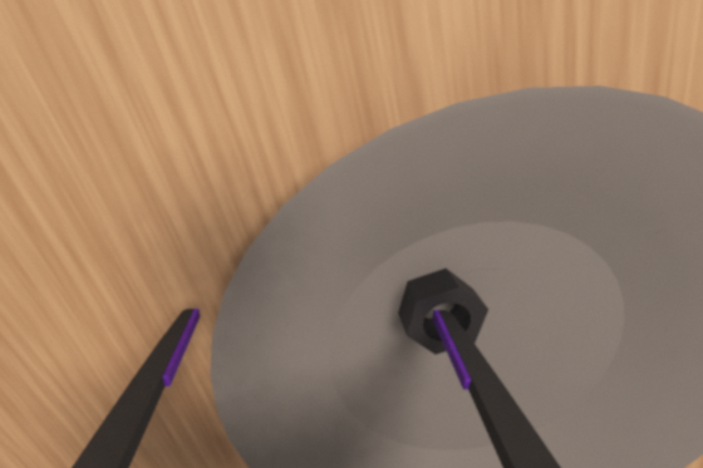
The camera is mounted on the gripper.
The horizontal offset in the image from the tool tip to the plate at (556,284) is 4 inches right.
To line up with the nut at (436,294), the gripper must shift right.
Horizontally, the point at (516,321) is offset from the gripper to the right.
